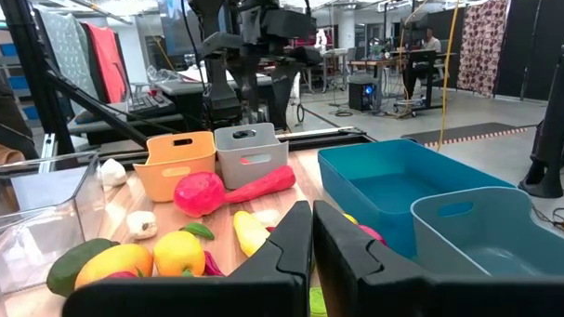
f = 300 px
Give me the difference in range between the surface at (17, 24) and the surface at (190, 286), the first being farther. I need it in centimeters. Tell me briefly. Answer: Just about 52 cm.
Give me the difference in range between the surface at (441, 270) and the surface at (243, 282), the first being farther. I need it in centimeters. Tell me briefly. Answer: Just about 24 cm.
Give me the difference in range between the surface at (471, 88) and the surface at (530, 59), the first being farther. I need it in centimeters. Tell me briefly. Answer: Just about 94 cm.
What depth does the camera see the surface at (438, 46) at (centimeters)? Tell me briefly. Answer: 462 cm or so.
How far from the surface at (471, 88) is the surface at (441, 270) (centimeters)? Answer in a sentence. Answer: I get 692 cm.
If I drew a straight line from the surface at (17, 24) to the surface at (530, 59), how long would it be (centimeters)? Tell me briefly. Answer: ~662 cm
